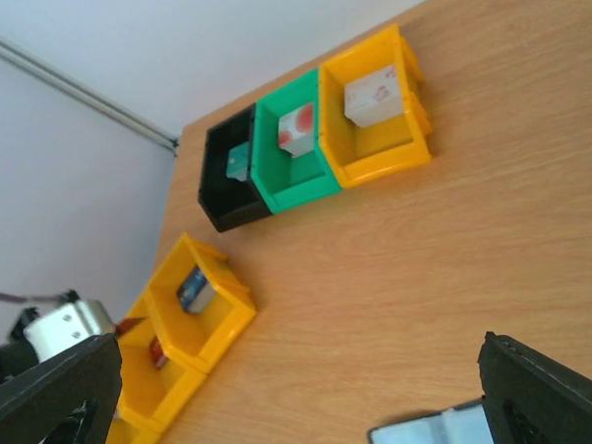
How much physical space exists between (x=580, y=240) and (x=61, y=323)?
49.2cm

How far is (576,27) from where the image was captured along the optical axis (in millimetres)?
416

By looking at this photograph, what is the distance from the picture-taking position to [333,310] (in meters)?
0.489

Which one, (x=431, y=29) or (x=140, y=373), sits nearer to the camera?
(x=431, y=29)

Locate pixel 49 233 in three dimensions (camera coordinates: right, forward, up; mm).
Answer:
(-461, 723, -22)

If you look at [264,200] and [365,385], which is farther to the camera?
[264,200]

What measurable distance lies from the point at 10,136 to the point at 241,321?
554mm

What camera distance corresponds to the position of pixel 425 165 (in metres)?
0.476

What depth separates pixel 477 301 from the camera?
0.387 m

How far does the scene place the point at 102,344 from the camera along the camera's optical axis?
87mm

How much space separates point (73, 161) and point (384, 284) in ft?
2.197

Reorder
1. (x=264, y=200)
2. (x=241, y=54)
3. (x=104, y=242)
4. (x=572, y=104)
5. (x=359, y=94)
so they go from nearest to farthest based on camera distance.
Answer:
(x=572, y=104) → (x=359, y=94) → (x=264, y=200) → (x=241, y=54) → (x=104, y=242)

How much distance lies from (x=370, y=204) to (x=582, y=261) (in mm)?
237

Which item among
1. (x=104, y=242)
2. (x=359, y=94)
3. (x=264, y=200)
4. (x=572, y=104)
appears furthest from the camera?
(x=104, y=242)

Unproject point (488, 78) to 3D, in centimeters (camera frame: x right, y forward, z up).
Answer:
(23.0, 46.2, 17.1)

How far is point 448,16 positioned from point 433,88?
11.7cm

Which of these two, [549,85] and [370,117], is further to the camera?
[370,117]

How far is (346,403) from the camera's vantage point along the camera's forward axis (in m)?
0.437

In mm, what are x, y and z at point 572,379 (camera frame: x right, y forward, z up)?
(49, 69, -28)

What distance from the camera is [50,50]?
71.9 centimetres

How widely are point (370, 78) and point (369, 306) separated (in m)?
0.300

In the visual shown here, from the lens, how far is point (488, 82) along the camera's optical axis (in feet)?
1.510

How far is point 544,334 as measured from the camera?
34.2 cm
